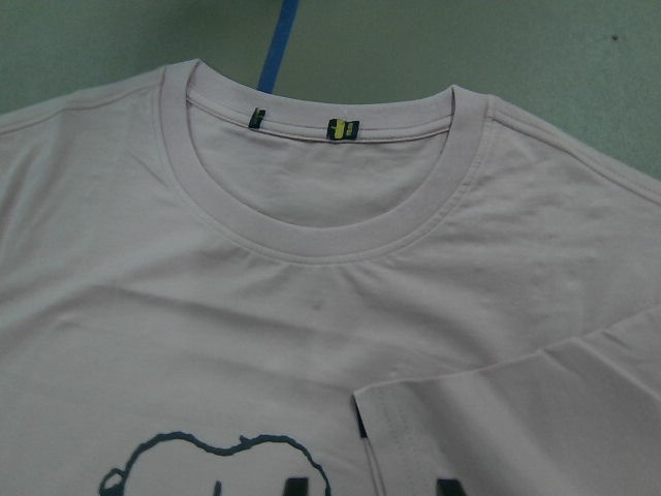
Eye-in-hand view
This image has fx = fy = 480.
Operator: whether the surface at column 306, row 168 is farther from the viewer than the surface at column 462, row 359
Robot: yes
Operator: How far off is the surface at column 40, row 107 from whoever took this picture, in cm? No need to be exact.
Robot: 30
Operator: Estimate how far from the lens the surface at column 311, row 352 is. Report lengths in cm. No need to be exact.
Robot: 23
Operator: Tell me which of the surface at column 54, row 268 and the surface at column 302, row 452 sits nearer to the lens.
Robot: surface at column 302, row 452
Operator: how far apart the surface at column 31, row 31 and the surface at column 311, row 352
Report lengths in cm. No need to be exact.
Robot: 29
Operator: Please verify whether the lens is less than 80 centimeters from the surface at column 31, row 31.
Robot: yes
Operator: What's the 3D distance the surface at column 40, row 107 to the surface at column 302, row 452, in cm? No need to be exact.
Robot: 27
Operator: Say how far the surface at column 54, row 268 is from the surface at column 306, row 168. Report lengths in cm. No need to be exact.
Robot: 15
